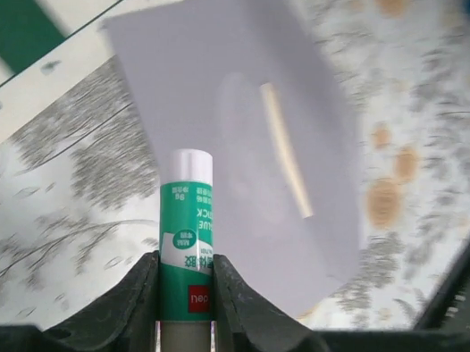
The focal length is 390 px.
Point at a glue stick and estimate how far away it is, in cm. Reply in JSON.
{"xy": [186, 254], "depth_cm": 13.0}
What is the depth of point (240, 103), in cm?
24.8
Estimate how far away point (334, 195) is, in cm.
28.7
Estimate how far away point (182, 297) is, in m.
0.13
